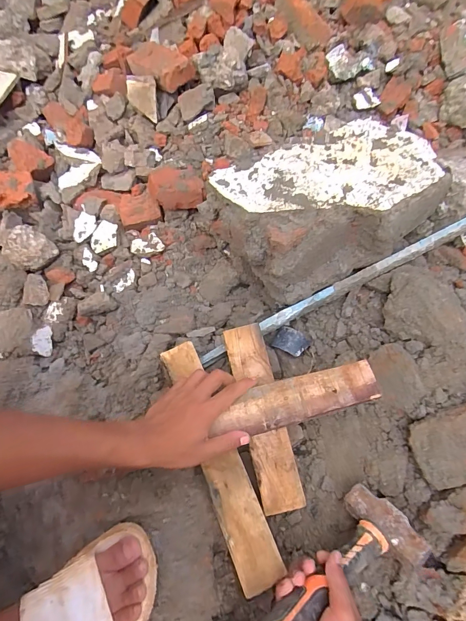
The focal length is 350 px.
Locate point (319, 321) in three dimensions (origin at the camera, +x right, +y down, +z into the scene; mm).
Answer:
(154, 20, 617)

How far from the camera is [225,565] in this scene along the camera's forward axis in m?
0.446

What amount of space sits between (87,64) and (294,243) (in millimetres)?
741

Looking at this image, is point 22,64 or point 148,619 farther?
point 22,64

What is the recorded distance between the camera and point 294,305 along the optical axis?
0.571 metres

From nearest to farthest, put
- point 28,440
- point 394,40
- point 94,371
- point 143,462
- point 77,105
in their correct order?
point 28,440 < point 143,462 < point 94,371 < point 394,40 < point 77,105

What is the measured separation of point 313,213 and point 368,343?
23.0 centimetres

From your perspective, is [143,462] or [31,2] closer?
[143,462]

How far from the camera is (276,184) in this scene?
558mm

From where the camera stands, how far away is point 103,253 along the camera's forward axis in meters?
0.679

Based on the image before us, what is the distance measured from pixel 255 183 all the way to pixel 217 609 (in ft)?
1.931

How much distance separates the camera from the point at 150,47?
0.833 meters

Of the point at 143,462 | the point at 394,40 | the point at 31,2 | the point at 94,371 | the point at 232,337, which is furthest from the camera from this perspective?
the point at 31,2

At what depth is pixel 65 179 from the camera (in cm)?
77.5

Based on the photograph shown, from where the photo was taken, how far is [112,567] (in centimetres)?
41.6

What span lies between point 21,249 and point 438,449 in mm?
744

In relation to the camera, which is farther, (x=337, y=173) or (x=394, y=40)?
(x=394, y=40)

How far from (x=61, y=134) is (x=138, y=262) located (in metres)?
0.395

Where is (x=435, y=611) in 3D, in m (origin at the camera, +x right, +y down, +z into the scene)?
(0.229, 0.341, 0.393)

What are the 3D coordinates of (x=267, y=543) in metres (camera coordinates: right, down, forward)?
(0.042, 0.286, 0.425)

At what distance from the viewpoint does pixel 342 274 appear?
0.577 metres

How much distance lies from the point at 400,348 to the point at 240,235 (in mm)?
302

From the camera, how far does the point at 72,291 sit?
2.120ft
